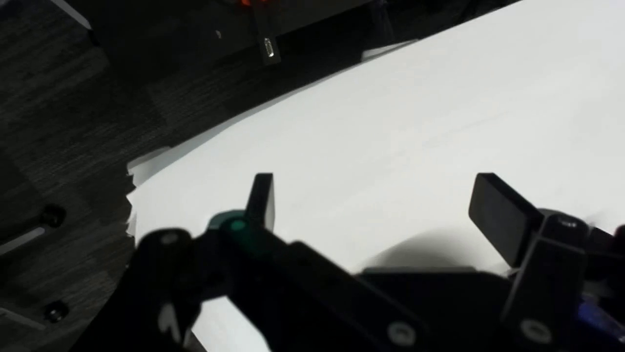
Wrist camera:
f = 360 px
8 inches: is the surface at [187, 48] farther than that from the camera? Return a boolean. True
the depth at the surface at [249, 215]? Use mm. Approximately 117 millimeters
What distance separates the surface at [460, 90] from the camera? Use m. Approximately 0.371 meters
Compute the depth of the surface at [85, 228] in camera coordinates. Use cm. Approximately 120.2 centimeters
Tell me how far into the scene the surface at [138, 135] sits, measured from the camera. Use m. Approximately 1.133 meters
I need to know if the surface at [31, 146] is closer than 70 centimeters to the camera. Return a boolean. False
